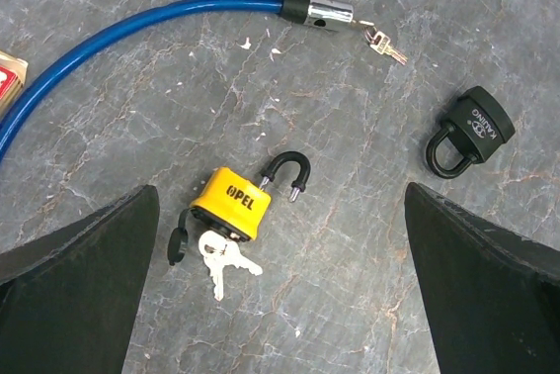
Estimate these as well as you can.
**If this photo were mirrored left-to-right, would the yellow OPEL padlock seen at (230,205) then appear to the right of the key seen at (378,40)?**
yes

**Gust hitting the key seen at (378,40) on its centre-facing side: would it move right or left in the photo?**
right

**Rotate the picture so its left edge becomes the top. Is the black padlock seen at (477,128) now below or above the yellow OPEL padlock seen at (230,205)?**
below

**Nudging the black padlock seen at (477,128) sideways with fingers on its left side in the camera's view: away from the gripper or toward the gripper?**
away from the gripper

